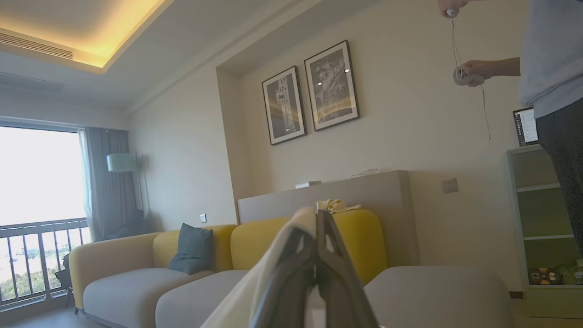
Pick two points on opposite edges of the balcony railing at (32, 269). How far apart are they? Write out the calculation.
Real size ≈ 72.7 cm
Endpoints: (28, 223), (36, 298)
Size in pixels = √((36 - 28)² + (298 - 223)²) = 75 px
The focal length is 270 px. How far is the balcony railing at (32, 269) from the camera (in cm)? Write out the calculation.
Distance from the camera = focal length × real size / size in pixels = 270 × 72.7 / 75 = 261.7 cm
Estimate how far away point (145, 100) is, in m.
2.885
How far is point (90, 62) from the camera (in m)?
2.305
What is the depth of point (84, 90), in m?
2.600
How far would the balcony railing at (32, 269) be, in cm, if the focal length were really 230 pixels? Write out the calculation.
Distance from the camera = focal length × real size / size in pixels = 230 × 72.7 / 75 = 222.9 cm
